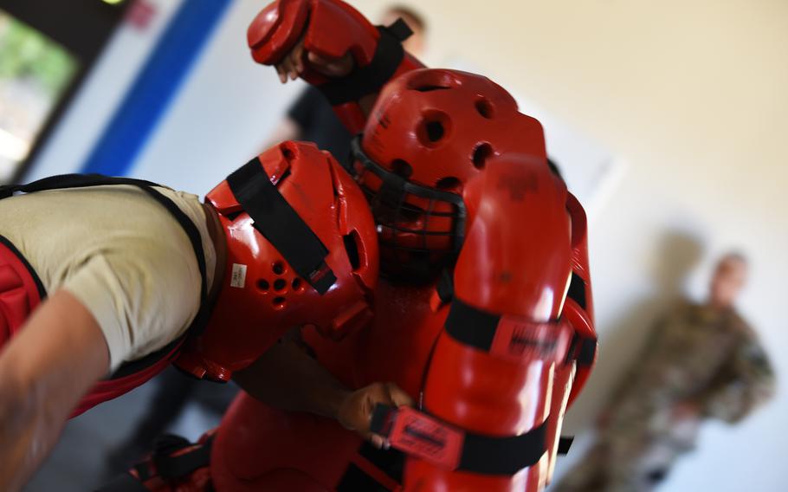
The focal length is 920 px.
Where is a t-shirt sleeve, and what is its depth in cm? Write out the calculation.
Pixel: (137, 299)
Edges: (62, 287), (197, 302)
Size in pixels = √((197 - 62)² + (302 - 287)²) = 136 px
True size ≈ 14.3 cm
Distance = focal length × true size / size in pixels = 920 × 14.3 / 136 = 96.7 cm
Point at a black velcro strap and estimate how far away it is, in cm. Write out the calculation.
Pixel: (461, 443)
Edges: (370, 425), (539, 458)
Size in pixels = √((539 - 370)² + (458 - 425)²) = 172 px
True size ≈ 20.7 cm
Distance = focal length × true size / size in pixels = 920 × 20.7 / 172 = 110.7 cm
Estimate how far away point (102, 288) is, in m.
0.932
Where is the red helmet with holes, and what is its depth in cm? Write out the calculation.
Pixel: (287, 258)
Edges: (226, 379), (333, 159)
Size in pixels = √((333 - 226)² + (379 - 159)²) = 245 px
True size ≈ 31.9 cm
Distance = focal length × true size / size in pixels = 920 × 31.9 / 245 = 119.8 cm
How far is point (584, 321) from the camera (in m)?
1.297
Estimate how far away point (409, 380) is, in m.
1.263
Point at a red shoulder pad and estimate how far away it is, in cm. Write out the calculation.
Pixel: (515, 240)
Edges: (513, 314), (517, 155)
Size in pixels = √((517 - 513)² + (314 - 155)²) = 159 px
True size ≈ 19.0 cm
Distance = focal length × true size / size in pixels = 920 × 19.0 / 159 = 109.9 cm
